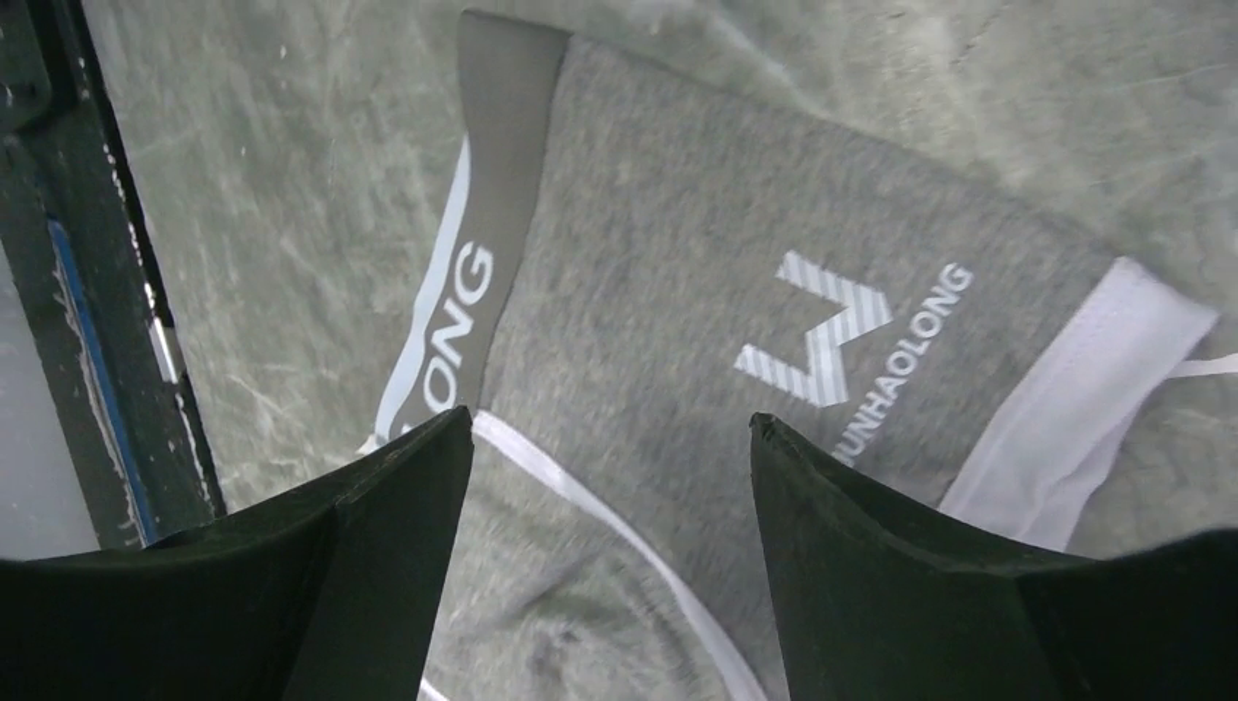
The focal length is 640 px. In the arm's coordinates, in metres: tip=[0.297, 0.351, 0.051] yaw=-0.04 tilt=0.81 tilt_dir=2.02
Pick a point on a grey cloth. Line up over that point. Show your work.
Grey cloth: pixel (702, 183)
Going straight down, the gripper lands at: (671, 390)
Error right in the image ~ 0.010 m
Error up in the image ~ 0.057 m
Image right, in the arm's axes = (cos(yaw), sin(yaw)) = (cos(-0.04), sin(-0.04)) = (0.999, -0.040)
Image up, in the arm's axes = (-sin(yaw), cos(yaw)) = (0.040, 0.999)
Move = error right * image right + error up * image up = 0.010 * (0.999, -0.040) + 0.057 * (0.040, 0.999) = (0.012, 0.057) m
Goal = tip + move = (0.297, 0.351) + (0.012, 0.057) = (0.309, 0.408) m
Distance to move = sqrt(0.012**2 + 0.057**2) = 0.058 m
Lined up to begin with (within 0.02 m)? 0.058 >= 0.02, so no
